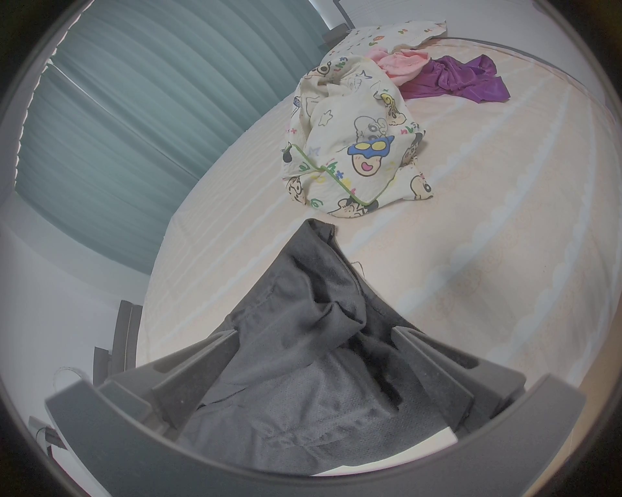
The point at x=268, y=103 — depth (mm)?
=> 1082mm from the camera.
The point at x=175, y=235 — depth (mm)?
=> 711mm from the camera.
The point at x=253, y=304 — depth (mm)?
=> 192mm from the camera.
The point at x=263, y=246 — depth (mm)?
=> 246mm from the camera.
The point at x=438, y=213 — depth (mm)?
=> 131mm from the camera.
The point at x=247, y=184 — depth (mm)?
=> 396mm from the camera.
